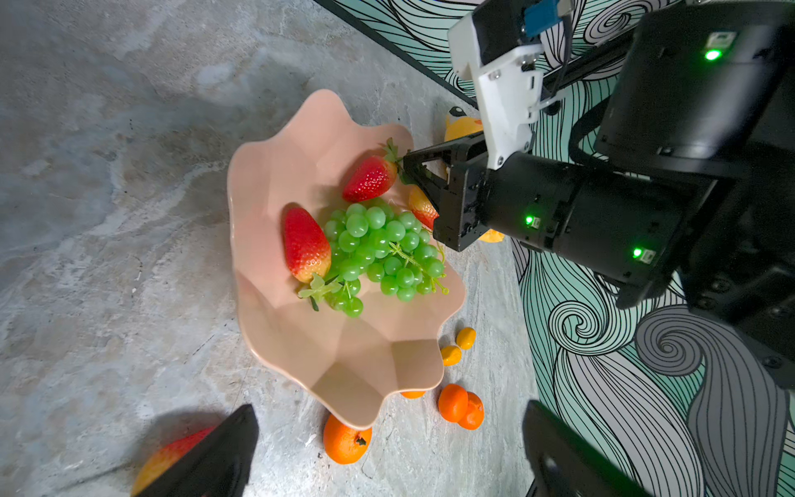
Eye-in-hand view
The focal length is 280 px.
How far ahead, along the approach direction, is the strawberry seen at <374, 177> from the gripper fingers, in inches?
Approx. 7.9 in.
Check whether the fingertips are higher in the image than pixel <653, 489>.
Yes.
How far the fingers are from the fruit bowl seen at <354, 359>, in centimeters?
roughly 15.8 cm
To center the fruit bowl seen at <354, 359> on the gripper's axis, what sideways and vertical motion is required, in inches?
Aligning the claw with the fruit bowl seen at <354, 359> in the tool frame takes 1.2 in left and 3.9 in down.
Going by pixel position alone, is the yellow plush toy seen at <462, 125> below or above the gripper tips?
The yellow plush toy seen at <462, 125> appears above the gripper tips in the image.
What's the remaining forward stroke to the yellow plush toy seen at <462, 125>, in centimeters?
40.5 cm ahead.
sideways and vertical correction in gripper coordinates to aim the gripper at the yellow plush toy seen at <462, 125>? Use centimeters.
It's 11.5 cm right and 6.3 cm up in the gripper's frame.
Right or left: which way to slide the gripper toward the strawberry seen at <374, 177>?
left
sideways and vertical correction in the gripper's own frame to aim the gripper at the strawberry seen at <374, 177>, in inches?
Aligning the claw with the strawberry seen at <374, 177> in gripper coordinates takes 0.5 in left and 1.3 in up.
